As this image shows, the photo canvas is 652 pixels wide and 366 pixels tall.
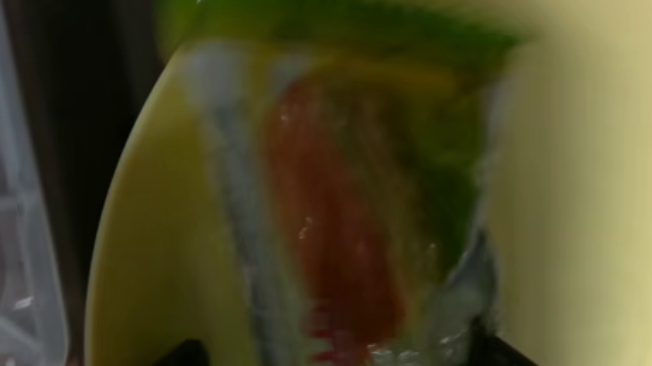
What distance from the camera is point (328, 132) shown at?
0.252ft

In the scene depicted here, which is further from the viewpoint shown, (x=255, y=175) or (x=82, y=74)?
(x=82, y=74)

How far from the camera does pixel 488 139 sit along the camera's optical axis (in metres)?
0.093

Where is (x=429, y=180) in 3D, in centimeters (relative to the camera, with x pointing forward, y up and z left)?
(8.1, 0.0, -1.8)

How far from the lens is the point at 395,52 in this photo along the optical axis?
0.080 metres

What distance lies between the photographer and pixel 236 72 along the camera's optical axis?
0.243 ft

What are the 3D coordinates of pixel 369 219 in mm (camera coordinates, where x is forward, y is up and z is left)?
(78, -6, -7)

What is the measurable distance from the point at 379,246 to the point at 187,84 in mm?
42

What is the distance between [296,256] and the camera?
77 mm

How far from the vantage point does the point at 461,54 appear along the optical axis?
86 millimetres

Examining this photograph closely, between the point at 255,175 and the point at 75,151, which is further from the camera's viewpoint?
the point at 75,151

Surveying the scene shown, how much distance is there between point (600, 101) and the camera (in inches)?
3.61

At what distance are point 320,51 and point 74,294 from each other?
0.073 meters

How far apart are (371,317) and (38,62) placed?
0.083 metres

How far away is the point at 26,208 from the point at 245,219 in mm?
53

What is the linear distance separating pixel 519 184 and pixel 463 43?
0.101 feet

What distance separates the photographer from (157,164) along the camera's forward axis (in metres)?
0.080

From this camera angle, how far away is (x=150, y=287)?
8.4 centimetres

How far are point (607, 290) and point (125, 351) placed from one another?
0.319 feet

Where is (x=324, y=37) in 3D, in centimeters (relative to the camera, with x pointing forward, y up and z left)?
(7.7, 2.4, 0.0)
